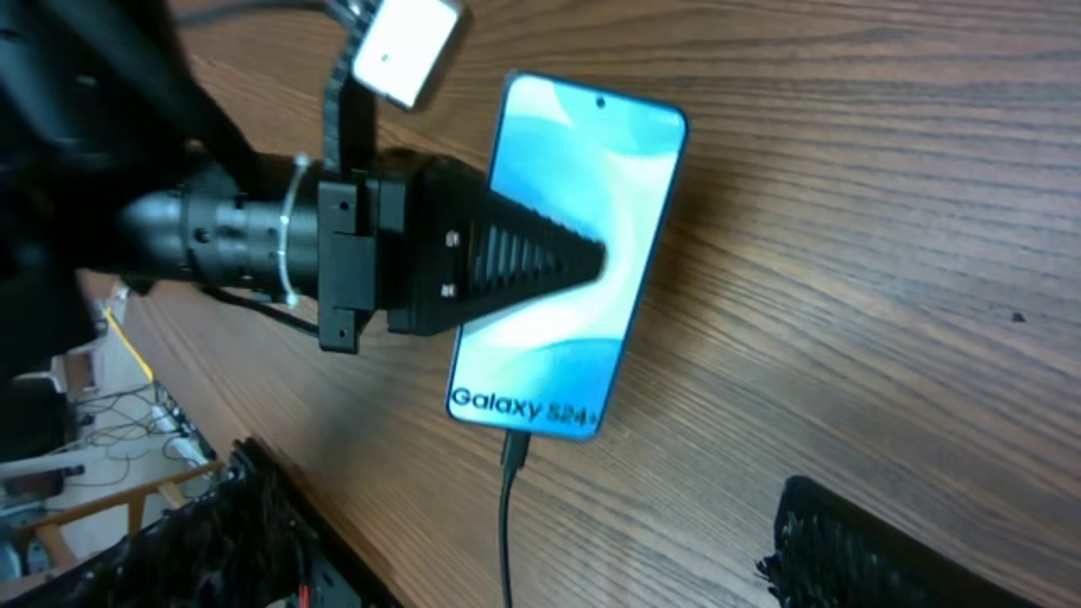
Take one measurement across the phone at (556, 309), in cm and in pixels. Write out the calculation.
Real span: about 15.4 cm
Endpoints: (532, 431), (600, 89)
Span in pixels = sqrt((600 - 532)^2 + (431 - 89)^2) = 349 px
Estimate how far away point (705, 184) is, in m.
0.315
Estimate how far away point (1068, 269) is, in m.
0.226
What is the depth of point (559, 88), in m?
0.209
